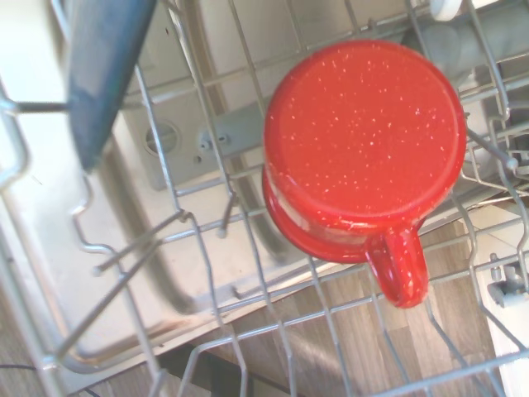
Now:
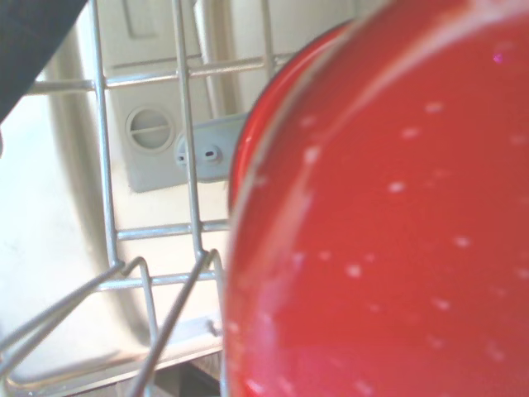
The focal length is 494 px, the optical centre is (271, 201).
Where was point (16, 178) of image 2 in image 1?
[62, 192]
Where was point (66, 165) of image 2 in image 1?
[100, 174]
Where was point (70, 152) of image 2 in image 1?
[102, 164]
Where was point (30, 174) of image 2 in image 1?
[73, 186]
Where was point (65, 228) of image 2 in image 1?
[107, 226]
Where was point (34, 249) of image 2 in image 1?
[84, 247]
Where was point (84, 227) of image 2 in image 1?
[122, 222]
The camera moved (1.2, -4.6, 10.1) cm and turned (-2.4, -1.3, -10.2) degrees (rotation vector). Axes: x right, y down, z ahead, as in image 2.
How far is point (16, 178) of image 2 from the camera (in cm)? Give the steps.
Match in image 1: (62, 192)
Lens distortion: small
Corrected for the turn = (62, 192) rotated by (2.4, 1.3, 10.2) degrees = (81, 136)
Shift in x = 81 - 16 = 65 px
Pixels from centre = 81 - 271 = -190 px
Depth = (focal length · move right - pixels from centre · move ahead) / shift = (494 · 1.2 - (-190) · 10.1) / 65 = (592.8 - (-1919)) / 65 = 2511.8 / 65 = 38.6 cm
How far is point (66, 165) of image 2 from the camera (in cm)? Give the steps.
Match in image 1: (100, 174)
Lens distortion: small
Corrected for the turn = (100, 174) rotated by (2.4, 1.3, 10.2) degrees = (121, 125)
Shift in x = 121 - 66 = 55 px
Pixels from centre = 121 - 271 = -150 px
Depth = (focal length · move right - pixels from centre · move ahead) / shift = (494 · 1.2 - (-150) · 10.1) / 55 = (592.8 - (-1515)) / 55 = 2107.8 / 55 = 38.3 cm
